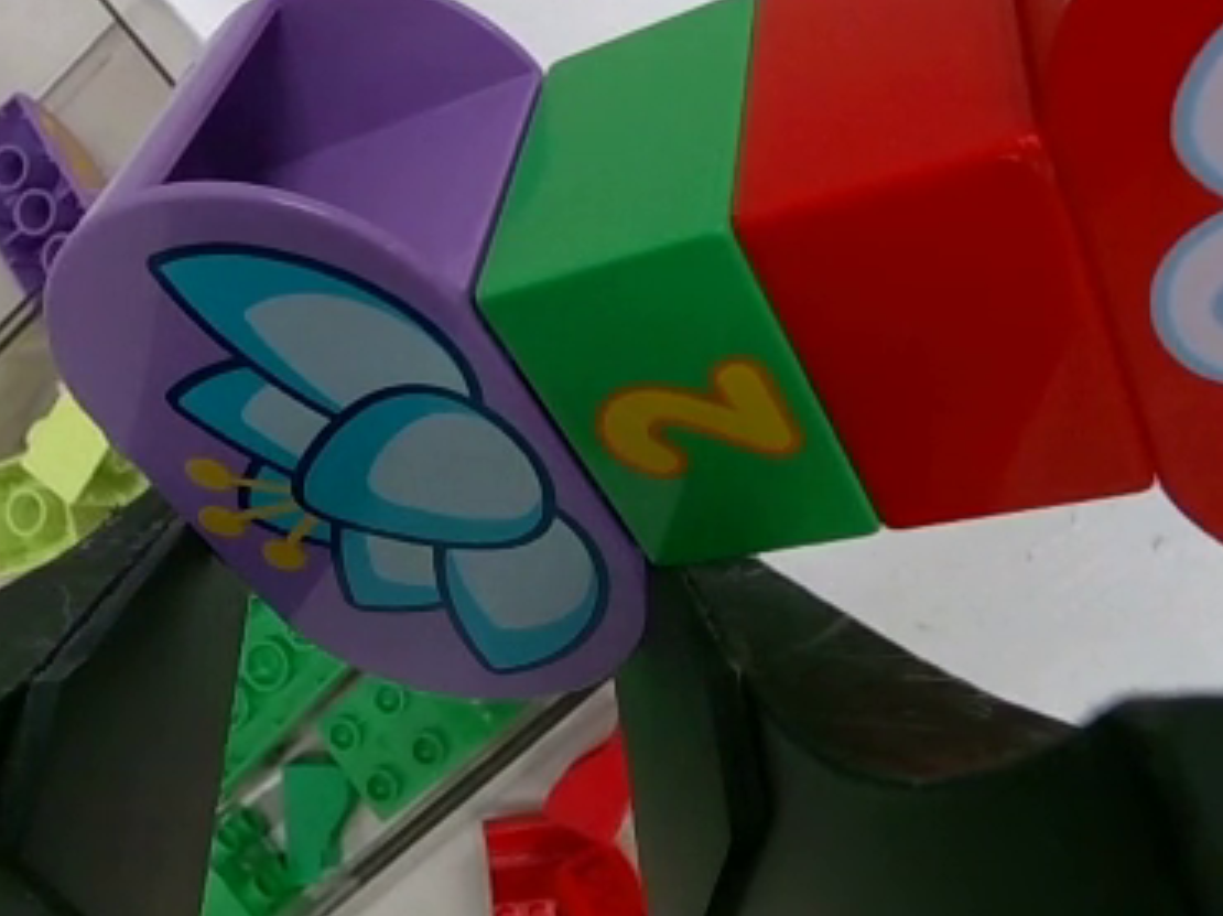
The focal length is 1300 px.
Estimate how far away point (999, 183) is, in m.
0.074
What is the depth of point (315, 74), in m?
0.113
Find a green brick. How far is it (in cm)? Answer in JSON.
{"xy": [619, 286], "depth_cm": 8.6}
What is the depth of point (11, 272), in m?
0.364
